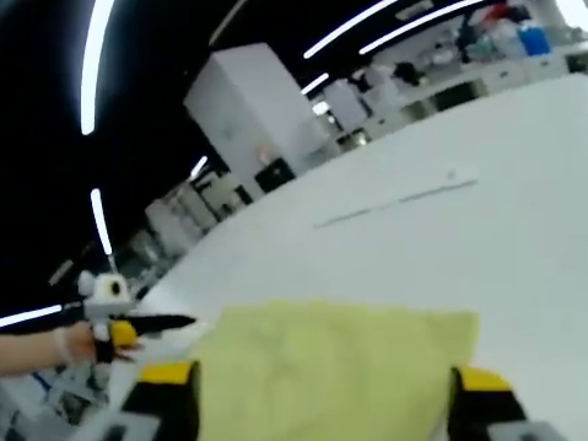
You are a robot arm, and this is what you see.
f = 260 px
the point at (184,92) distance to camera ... 318 centimetres
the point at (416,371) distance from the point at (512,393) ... 8 centimetres
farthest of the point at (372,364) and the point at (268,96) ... the point at (268,96)
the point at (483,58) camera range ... 331 centimetres
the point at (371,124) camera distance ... 219 centimetres
